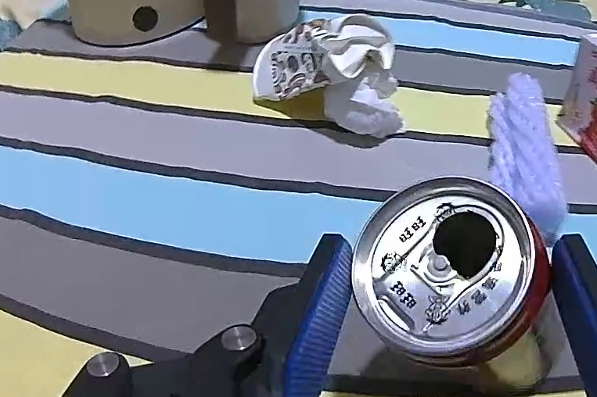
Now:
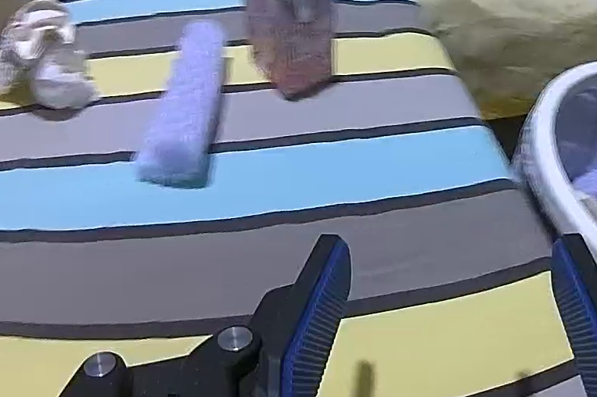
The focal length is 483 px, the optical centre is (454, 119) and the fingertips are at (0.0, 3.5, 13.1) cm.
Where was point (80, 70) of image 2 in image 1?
[388, 98]
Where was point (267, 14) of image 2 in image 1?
out of view
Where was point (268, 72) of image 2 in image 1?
[581, 137]
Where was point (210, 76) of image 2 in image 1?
[547, 135]
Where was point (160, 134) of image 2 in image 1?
[544, 192]
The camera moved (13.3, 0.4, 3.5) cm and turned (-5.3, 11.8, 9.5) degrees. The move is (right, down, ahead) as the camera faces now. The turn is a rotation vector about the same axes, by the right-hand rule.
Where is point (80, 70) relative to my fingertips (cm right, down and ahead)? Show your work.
Match in image 1: (388, 98)
Lens distortion: too large to triangulate
Depth ≈ 23.0 cm
Right of the camera ≈ -23.1 cm
Down from the camera ≈ -3.0 cm
From the fingertips = (right, down, depth) − fingertips = (-23.1, -3.0, 23.0) − (0.0, 3.5, 13.1) = (-23.1, -6.5, 9.9) cm
Between the fingers? no
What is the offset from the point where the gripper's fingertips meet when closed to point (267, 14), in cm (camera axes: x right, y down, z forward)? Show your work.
Match in image 1: out of view, so can't triangulate
Depth ≈ 24.7 cm
Right of the camera ≈ -10.3 cm
Down from the camera ≈ -5.8 cm
From the fingertips = (right, down, depth) − fingertips = (-10.3, -5.8, 24.7) − (0.0, 3.5, 13.1) = (-10.3, -9.3, 11.6) cm
Between the fingers? no
